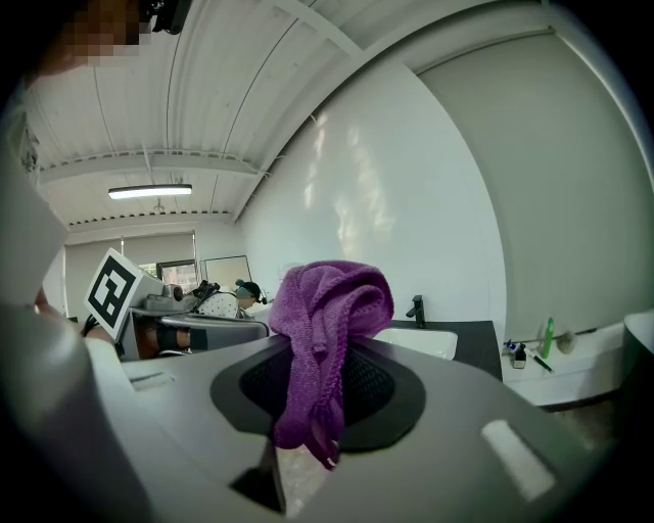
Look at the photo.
Prompt: i need the depth for the surface at column 390, row 146
Response: approx. 0.88 m

Prompt: is the surface at column 288, row 128 nearer to camera compared to the surface at column 344, row 147
Reply YES or NO.
Response: NO

Prompt: Is there a faucet in this image? Reply YES or NO.
Response: YES

